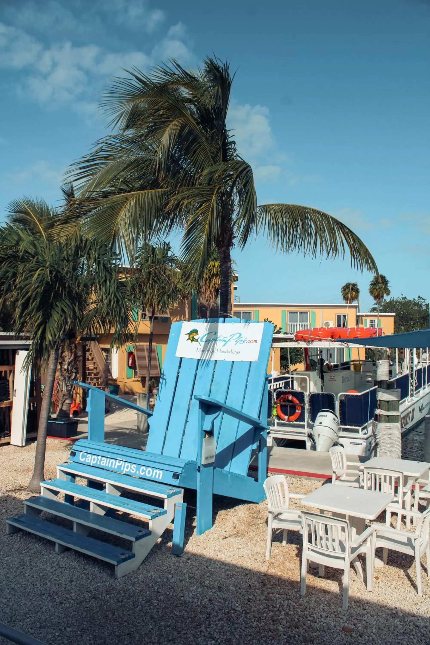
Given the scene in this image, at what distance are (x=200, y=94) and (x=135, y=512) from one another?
6.24 m

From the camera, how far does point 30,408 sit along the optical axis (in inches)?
411

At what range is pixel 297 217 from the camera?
7.73 meters

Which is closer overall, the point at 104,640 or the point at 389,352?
the point at 104,640

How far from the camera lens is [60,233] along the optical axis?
7297mm

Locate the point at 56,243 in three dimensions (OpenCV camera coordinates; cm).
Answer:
(-221, -110, 695)

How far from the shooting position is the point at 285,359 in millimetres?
29125

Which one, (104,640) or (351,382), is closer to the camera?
(104,640)

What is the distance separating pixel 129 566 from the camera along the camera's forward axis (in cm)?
407

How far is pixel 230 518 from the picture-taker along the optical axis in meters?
5.39

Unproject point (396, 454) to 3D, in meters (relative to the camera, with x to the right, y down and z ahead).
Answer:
(2.77, 2.02, 7.61)

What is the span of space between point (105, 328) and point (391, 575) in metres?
4.92

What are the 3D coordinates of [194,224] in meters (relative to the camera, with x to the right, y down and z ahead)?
(-0.26, -1.28, 6.54)

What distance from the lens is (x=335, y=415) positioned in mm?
9031

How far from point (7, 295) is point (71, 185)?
12.3 ft

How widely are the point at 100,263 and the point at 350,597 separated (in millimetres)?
4636

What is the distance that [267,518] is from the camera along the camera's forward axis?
5.31 metres

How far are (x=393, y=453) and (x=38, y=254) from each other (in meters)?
5.87

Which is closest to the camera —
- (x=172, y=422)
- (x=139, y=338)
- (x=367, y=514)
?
(x=367, y=514)

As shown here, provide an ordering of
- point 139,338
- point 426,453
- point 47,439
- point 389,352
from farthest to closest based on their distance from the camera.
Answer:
point 139,338 > point 389,352 > point 47,439 > point 426,453

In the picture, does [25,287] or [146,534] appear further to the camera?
[25,287]

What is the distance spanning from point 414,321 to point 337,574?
213 ft

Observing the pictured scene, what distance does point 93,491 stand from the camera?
486 cm
